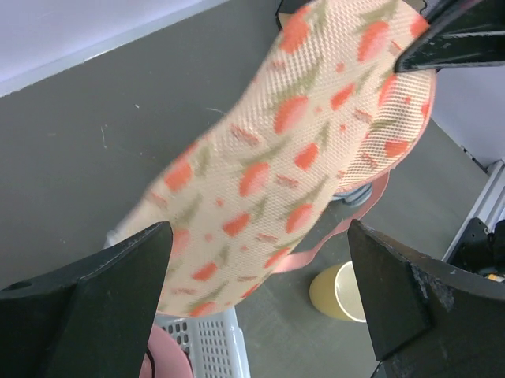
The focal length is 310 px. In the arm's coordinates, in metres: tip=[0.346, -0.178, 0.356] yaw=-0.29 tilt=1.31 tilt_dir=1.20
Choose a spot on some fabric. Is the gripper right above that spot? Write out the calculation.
Fabric: at (325, 120)
Going straight down, the gripper lands at: (218, 271)
Offset right in the image ≈ 0.058 m
Offset up in the image ≈ 0.096 m
Image right, in the arm's axes = (cos(yaw), sin(yaw)) = (cos(-0.29), sin(-0.29)) = (0.958, -0.286)
Image up, in the arm's axes = (-sin(yaw), cos(yaw)) = (0.286, 0.958)
Move = offset right · image right + offset up · image up = 0.058 · (0.958, -0.286) + 0.096 · (0.286, 0.958) = (0.083, 0.075) m
Goal = tip + move = (0.346, -0.178) + (0.083, 0.075) = (0.429, -0.103) m
Length of the move = √(0.083² + 0.075²) = 0.112 m
Lined up (within 0.02 m)? 0.112 ≥ 0.02, so no
